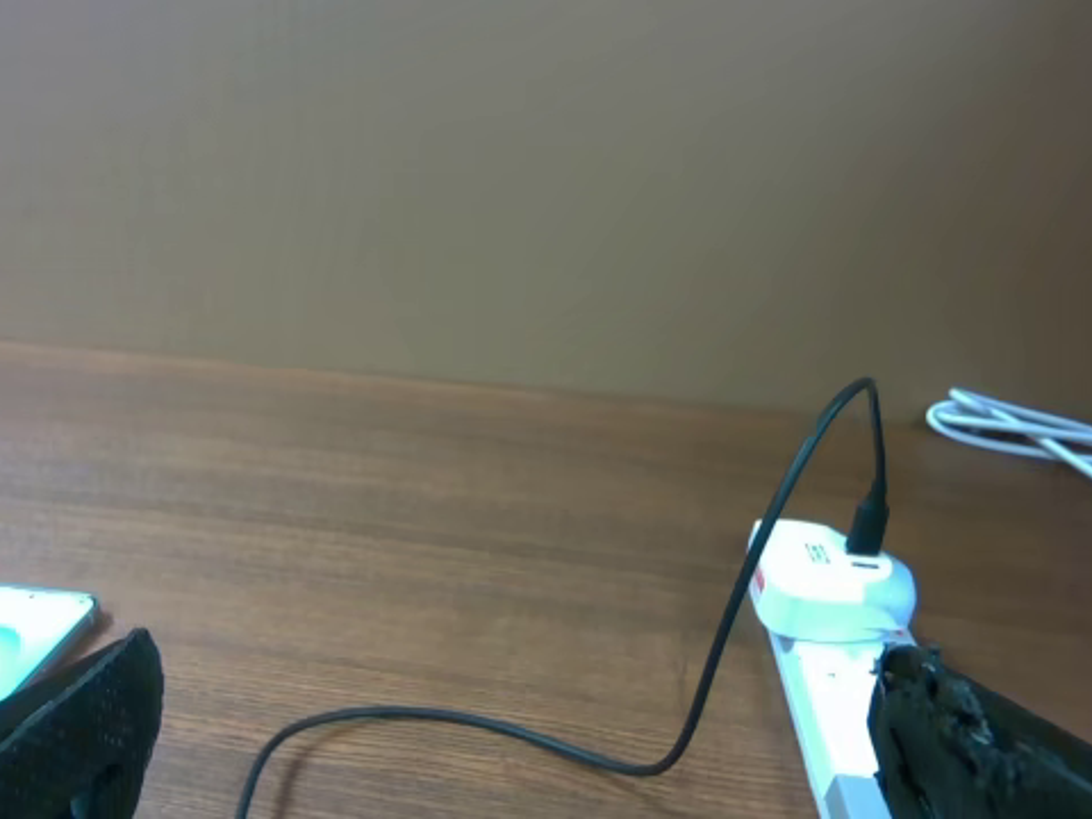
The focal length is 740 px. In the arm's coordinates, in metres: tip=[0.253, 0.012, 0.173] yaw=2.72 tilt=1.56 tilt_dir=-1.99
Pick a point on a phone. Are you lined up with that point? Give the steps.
Phone: pixel (7, 629)
Going straight down, the gripper lands: below the image
Offset right in the image ≈ -0.226 m
Offset up in the image ≈ 0.188 m
Image right, in the arm's axes = (cos(yaw), sin(yaw)) = (cos(2.72), sin(2.72)) = (-0.912, 0.409)
Image up, in the arm's axes = (-sin(yaw), cos(yaw)) = (-0.409, -0.912)
Move = offset right × image right + offset up × image up = -0.226 × (-0.912, 0.409) + 0.188 × (-0.409, -0.912) = (0.129, -0.264) m
Goal = tip + move = (0.253, 0.012) + (0.129, -0.264) = (0.382, -0.252) m
Length of the move = √(0.129² + (-0.264)²) = 0.294 m
Lined up (within 0.02 m)? 0.294 ≥ 0.02, so no
